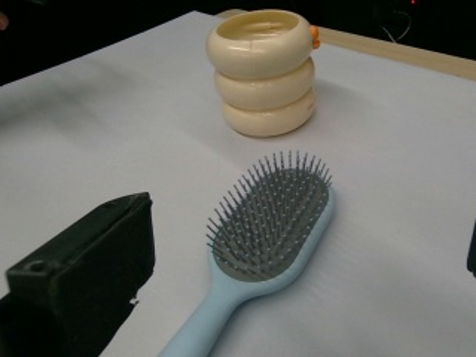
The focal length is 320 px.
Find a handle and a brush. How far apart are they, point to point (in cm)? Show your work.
Handle: at (194, 339), depth ≈ 18.3 cm
Brush: at (268, 225), depth ≈ 22.8 cm
Gap in the image plane ≈ 7.2 cm
Depth gap = 22.8 - 18.3 = 4.5 cm
Distance = sqrt(gap in the image plane^2 + depth gap^2) = sqrt(7.2^2 + 4.5^2) = 8.5 cm
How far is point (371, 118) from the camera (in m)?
0.343
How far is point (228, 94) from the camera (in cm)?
30.9
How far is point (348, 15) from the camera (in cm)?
144.4
